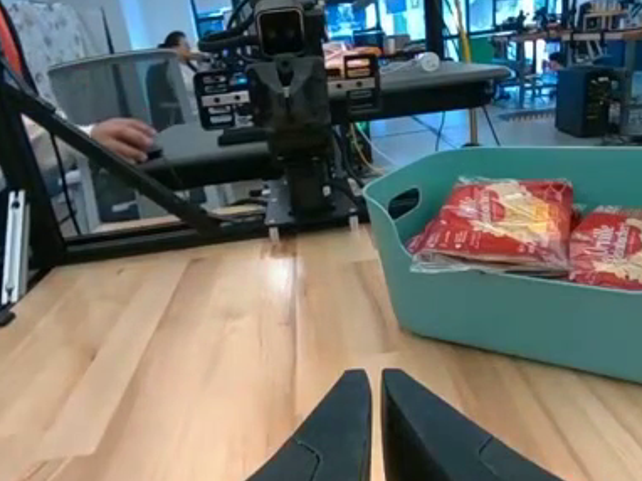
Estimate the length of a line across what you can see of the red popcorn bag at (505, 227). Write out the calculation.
Physical size ~ 11.1 cm
Edges: (427, 227), (568, 227)
Apparent size = 568 - 427 = 141 px
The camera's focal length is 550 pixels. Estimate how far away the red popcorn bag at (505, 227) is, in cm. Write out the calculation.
Depth = focal length * physical size / apparent size = 550 * 11.1 / 141 = 43.3 cm
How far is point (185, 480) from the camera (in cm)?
33.7
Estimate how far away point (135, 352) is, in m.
0.49
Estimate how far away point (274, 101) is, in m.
0.52
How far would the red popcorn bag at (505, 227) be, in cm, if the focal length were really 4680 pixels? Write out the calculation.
Depth = focal length * physical size / apparent size = 4680 * 11.1 / 141 = 368.4 cm
